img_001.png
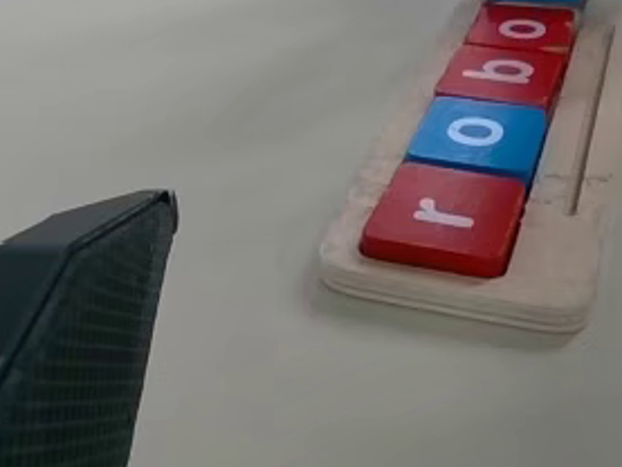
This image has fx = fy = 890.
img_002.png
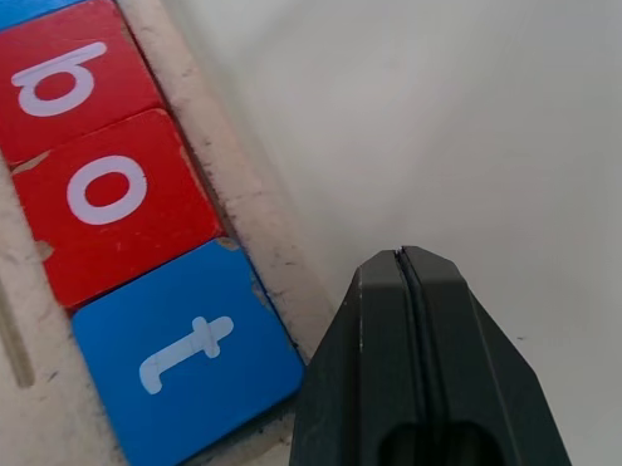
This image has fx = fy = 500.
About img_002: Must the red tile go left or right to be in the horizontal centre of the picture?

Right.

